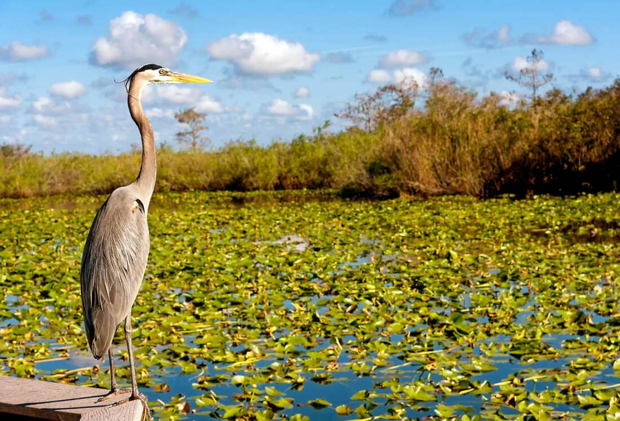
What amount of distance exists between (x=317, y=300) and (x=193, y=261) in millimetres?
2236

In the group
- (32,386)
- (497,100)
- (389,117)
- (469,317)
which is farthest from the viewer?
(389,117)

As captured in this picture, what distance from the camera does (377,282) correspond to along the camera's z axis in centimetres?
640

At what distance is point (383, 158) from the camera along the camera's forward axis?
15375mm

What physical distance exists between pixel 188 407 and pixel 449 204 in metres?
9.69

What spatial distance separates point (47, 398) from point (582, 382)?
119 inches

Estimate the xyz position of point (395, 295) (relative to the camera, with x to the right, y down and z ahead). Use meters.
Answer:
(0.81, 0.80, 5.89)

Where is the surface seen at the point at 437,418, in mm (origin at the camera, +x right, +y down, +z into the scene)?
(698, 1142, 3449)

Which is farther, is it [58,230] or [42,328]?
[58,230]

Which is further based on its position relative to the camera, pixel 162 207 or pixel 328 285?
pixel 162 207

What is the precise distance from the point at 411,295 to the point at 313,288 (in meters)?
0.99

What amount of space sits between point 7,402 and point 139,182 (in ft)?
3.70

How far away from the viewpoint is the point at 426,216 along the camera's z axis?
11078 mm

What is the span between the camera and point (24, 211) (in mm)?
14195

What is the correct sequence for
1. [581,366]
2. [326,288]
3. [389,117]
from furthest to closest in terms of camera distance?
[389,117]
[326,288]
[581,366]

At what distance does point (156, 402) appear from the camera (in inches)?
148

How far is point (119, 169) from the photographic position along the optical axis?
21.3m

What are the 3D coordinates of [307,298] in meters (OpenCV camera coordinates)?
(-0.02, 0.84, 6.01)

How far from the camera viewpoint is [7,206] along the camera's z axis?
1642cm

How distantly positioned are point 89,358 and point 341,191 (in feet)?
40.6

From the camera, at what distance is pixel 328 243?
28.9ft

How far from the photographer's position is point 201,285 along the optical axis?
664 cm

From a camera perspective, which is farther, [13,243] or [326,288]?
[13,243]
